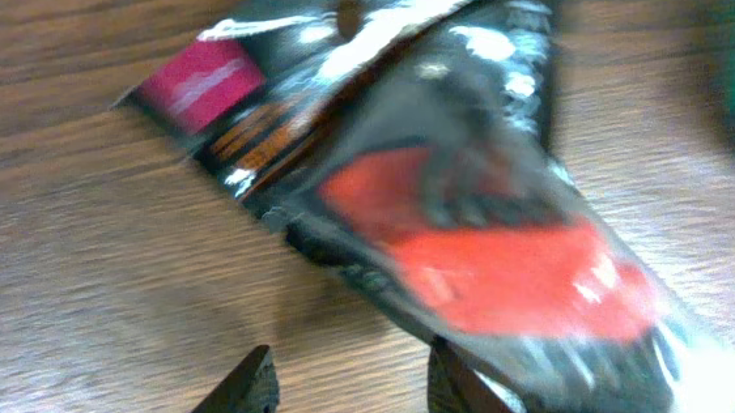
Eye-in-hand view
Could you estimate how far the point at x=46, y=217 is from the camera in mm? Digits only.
87
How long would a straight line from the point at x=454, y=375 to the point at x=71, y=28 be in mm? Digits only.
98
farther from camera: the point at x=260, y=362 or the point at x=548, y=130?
point at x=548, y=130
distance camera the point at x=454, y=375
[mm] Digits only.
75
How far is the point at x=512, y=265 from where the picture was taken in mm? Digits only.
87
